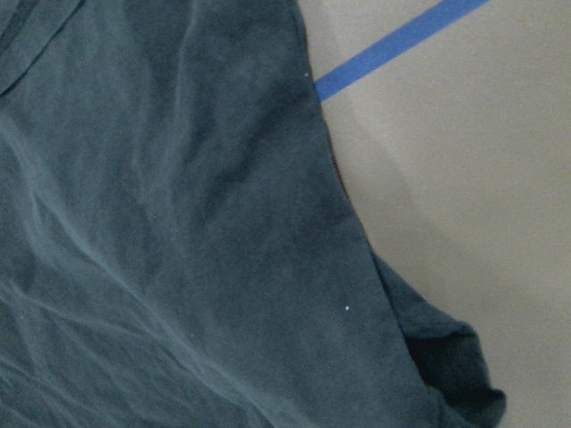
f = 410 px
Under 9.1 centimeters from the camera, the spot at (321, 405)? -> No
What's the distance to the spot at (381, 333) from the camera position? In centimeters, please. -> Approximately 19.0 centimeters.
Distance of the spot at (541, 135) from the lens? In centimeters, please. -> 17.2 centimeters, roughly.
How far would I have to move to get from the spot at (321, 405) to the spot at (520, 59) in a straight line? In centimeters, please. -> It comes to 17.7 centimeters.
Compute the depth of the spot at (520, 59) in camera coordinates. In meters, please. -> That's 0.169 meters.
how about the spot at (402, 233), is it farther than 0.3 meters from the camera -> No
